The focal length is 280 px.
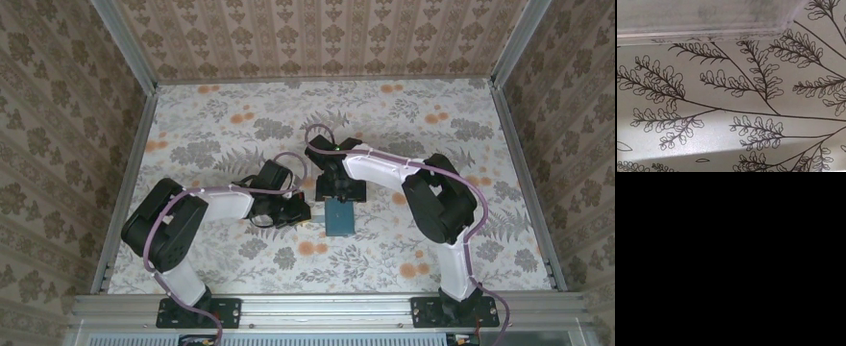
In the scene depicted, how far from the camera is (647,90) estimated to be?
0.304ft

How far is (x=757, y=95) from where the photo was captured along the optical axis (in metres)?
0.09

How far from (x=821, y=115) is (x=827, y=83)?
11 millimetres

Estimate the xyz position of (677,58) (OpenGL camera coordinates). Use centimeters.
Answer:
(-1.7, 0.9, -9.0)

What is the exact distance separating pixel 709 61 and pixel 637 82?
25 mm

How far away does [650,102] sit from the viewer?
94 mm

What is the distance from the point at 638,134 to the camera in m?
0.10

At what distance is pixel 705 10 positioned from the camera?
8.4cm

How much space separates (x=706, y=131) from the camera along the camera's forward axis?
3.85 inches

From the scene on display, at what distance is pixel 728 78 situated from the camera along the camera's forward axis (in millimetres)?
92

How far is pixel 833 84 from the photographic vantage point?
0.309 ft

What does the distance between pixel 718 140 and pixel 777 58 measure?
0.117ft

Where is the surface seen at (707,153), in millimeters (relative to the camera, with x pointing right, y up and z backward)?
(-9, -24, -100)

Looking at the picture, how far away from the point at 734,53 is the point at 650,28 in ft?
0.09

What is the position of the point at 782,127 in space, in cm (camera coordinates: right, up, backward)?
(1.8, -1.5, -9.8)

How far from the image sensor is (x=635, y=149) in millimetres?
99
